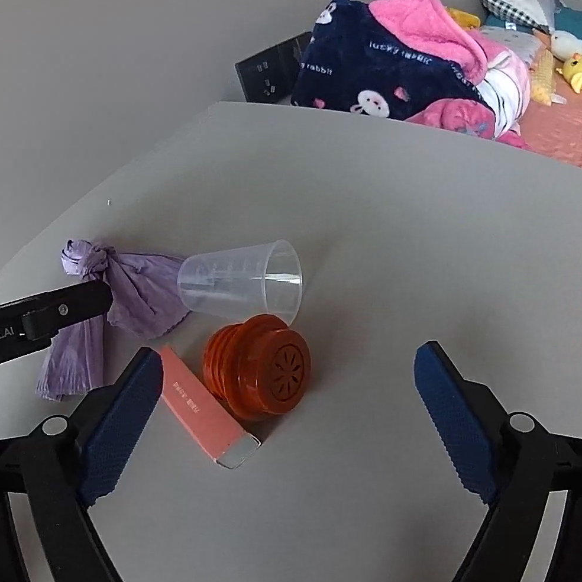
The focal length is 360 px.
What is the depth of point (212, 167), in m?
0.326
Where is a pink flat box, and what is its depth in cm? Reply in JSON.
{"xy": [204, 412], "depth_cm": 13.9}
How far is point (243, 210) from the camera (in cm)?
26.5
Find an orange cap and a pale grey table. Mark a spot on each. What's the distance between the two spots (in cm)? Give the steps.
Orange cap: at (261, 365), depth ≈ 12.9 cm
Pale grey table: at (406, 223), depth ≈ 21.8 cm
Difference in the image plane ≈ 10.3 cm
Depth difference = 21.8 - 12.9 = 8.9 cm
Distance = √(difference in the image plane² + depth difference²) = √(10.3² + 8.9²) = 13.6 cm
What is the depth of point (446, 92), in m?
0.384
